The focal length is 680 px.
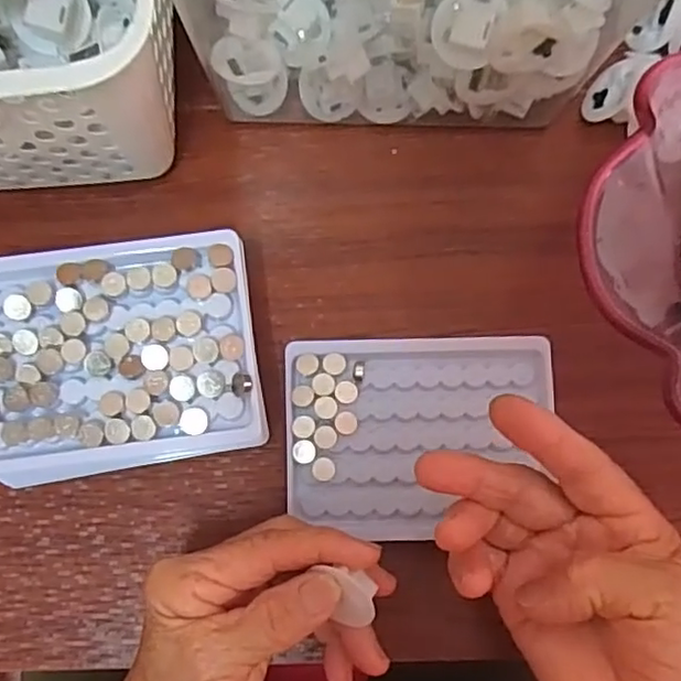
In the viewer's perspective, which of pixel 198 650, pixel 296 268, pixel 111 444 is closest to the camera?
pixel 198 650

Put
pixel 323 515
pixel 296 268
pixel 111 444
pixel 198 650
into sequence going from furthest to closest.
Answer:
1. pixel 296 268
2. pixel 323 515
3. pixel 111 444
4. pixel 198 650

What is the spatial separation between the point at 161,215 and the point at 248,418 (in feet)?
0.431

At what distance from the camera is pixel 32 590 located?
31.3cm

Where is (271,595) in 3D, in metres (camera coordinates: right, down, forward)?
(-0.028, 0.103, 0.259)

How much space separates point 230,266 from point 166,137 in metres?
0.085

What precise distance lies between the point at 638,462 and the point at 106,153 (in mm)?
292

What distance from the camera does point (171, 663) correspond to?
0.250m

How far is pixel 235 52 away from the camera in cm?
34.7

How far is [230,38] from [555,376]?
227 millimetres

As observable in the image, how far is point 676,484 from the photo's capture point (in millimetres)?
330

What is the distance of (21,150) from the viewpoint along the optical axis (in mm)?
307

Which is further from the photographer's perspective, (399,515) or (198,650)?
(399,515)

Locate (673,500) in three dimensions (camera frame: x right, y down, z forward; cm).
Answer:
(16.0, 8.0, 33.0)

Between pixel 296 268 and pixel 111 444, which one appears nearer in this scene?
pixel 111 444

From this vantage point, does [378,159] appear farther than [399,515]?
Yes

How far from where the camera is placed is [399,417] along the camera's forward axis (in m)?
0.334

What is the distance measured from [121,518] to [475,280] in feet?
0.710

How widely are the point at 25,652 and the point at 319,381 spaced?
0.193 meters

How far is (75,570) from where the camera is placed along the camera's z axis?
0.318m

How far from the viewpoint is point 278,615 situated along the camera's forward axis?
0.252m

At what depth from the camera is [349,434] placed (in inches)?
12.89

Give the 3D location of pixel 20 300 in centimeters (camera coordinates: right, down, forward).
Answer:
(-14.7, -1.7, 30.5)
